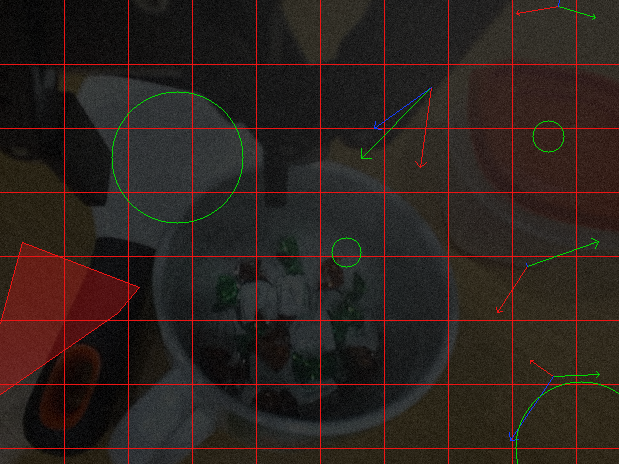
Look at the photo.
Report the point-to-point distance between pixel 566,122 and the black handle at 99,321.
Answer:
Approximately 10.9 in.
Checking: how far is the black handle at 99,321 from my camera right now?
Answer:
Approximately 8.6 in.
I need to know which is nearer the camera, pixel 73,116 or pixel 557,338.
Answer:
Pixel 73,116.
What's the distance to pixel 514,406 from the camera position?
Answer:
Approximately 10.5 in.
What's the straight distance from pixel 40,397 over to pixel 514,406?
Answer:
Approximately 9.5 in.
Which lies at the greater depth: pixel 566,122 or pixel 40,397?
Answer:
Pixel 566,122.
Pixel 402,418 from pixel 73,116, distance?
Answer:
Approximately 8.3 in.
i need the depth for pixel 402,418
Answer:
Approximately 9.9 in.
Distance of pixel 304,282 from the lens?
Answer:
Approximately 9.5 in.
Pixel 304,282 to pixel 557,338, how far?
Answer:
Approximately 6.5 in.
